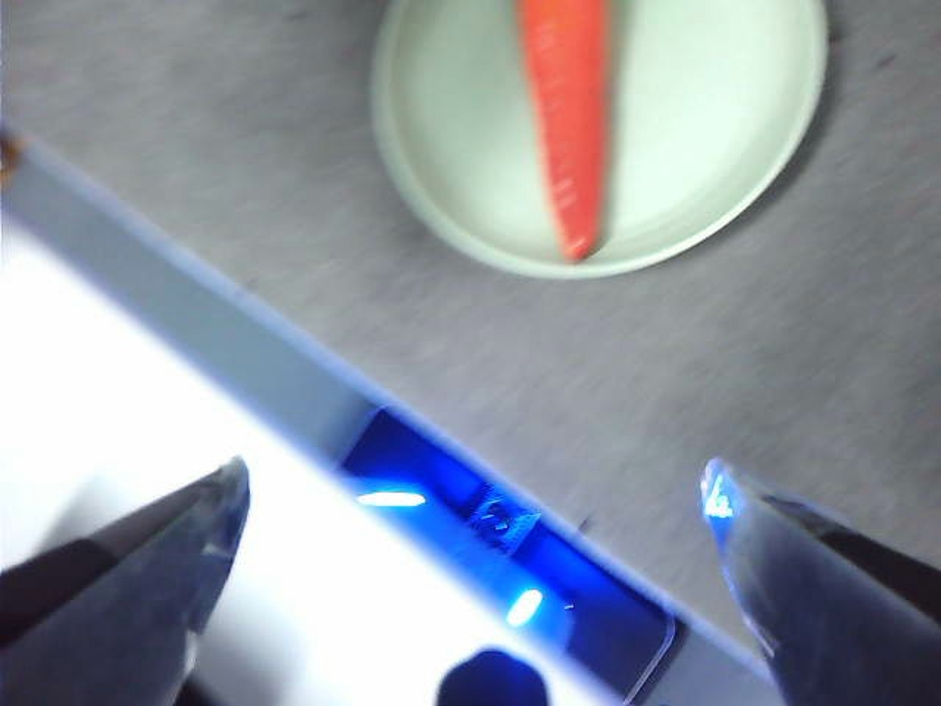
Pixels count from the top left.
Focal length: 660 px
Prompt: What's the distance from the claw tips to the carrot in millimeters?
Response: Roughly 234 mm.

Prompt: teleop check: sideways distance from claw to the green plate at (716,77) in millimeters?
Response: Right: 108 mm.

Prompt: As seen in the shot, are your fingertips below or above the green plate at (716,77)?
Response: Below.

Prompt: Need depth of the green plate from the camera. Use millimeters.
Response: Roughly 306 mm.

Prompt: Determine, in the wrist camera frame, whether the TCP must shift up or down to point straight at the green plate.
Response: Up.

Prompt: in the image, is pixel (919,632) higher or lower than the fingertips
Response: Lower.

